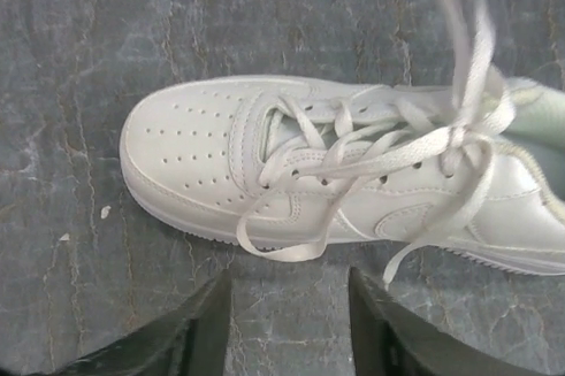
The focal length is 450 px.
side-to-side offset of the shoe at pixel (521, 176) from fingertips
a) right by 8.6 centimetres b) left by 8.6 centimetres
a) right by 8.6 centimetres
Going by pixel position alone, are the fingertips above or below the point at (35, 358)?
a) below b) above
b) above
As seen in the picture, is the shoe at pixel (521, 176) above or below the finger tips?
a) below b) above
b) above
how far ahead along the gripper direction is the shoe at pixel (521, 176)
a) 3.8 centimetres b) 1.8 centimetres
a) 3.8 centimetres
